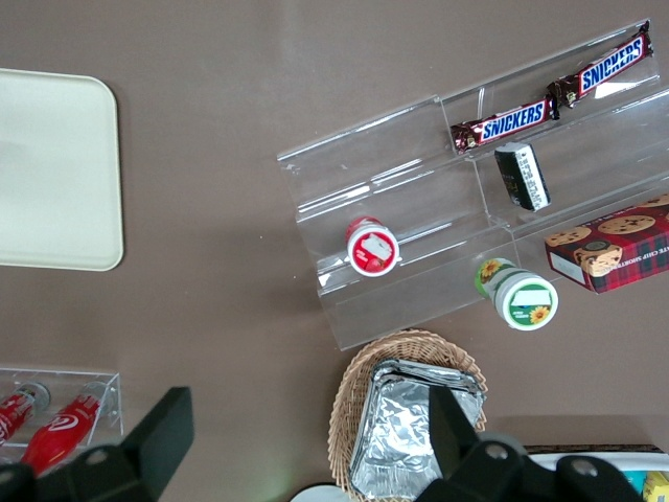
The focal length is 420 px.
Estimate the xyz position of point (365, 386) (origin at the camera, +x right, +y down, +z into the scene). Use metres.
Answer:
(0.037, 0.211, 0.630)

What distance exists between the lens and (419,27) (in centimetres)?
53.4

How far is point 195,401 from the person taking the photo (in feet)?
2.13

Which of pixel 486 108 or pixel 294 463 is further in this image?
pixel 294 463

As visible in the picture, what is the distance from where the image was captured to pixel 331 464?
62.9 centimetres

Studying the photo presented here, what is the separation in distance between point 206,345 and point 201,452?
18.8 centimetres

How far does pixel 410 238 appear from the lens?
593mm

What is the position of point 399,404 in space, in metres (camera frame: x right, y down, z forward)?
(0.080, 0.213, 0.565)

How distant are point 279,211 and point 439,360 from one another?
1.066ft

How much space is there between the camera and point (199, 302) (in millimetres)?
616

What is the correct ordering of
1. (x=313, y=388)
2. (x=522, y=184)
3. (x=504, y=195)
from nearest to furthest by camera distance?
(x=522, y=184)
(x=504, y=195)
(x=313, y=388)

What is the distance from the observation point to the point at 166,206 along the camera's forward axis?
581 millimetres

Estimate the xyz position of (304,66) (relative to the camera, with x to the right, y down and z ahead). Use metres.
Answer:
(-0.047, -0.236, 0.539)

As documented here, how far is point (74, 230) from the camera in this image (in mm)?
585

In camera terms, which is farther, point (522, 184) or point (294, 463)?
point (294, 463)

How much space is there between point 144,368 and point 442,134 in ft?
1.84

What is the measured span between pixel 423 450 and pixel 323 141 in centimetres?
44.6

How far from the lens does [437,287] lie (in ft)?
1.64

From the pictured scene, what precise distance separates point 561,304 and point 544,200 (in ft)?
0.85

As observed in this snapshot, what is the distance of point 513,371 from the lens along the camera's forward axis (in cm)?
65.1

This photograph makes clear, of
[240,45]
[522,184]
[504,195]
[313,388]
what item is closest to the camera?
[522,184]

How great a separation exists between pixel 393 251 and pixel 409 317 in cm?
13.1

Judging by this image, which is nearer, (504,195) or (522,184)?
(522,184)
